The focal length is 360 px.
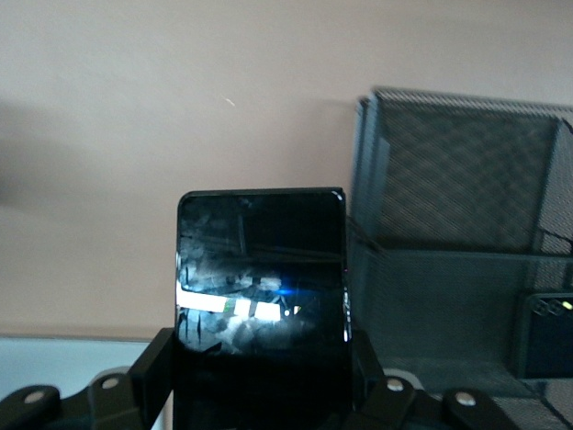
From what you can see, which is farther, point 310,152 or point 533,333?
point 310,152

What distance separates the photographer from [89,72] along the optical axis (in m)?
0.385

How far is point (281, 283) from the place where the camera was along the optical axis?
14.3 cm

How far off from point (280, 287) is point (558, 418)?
0.420m

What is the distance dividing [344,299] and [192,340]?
0.208ft

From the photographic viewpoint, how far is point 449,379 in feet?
1.386

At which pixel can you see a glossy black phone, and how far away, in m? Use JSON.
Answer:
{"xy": [260, 269], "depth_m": 0.144}

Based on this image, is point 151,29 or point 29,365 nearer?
point 151,29

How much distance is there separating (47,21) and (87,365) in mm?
395

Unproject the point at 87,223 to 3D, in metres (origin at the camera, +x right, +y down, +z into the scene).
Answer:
(-0.232, 0.010, 0.414)

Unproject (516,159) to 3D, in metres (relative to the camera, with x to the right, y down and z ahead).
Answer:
(0.276, -0.067, 0.420)

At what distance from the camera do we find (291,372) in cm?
13.9

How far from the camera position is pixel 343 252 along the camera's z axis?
14.3 cm

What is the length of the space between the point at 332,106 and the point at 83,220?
1.042 ft

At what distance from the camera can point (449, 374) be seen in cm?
42.1

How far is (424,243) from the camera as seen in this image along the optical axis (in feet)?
1.425

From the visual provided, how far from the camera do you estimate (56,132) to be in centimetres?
39.4

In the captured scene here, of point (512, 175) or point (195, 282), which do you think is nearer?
point (195, 282)
